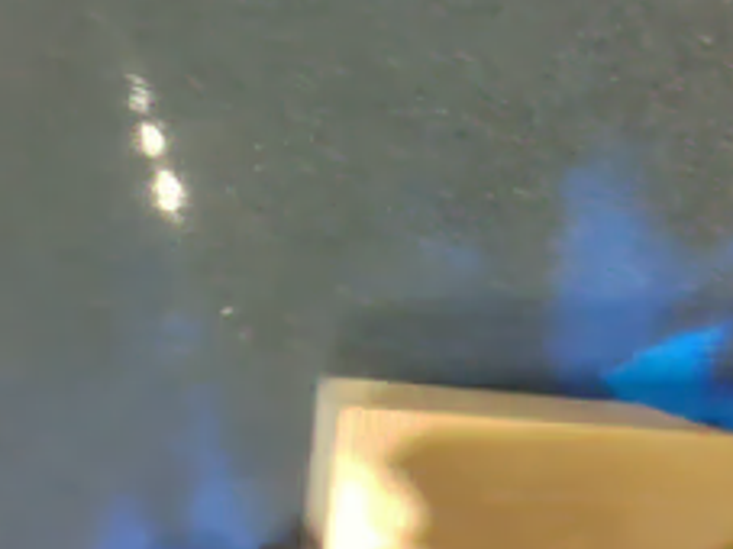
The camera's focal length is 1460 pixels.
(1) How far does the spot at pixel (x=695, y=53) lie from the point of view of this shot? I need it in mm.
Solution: ~273 mm
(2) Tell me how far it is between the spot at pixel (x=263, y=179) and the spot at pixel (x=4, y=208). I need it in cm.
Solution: ~5 cm
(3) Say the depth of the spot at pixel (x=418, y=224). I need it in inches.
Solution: ~11 in
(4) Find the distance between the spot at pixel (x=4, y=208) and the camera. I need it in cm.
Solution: ~26 cm
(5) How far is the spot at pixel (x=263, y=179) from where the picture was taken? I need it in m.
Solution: ~0.27 m
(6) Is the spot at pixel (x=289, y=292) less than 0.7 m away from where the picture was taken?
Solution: yes
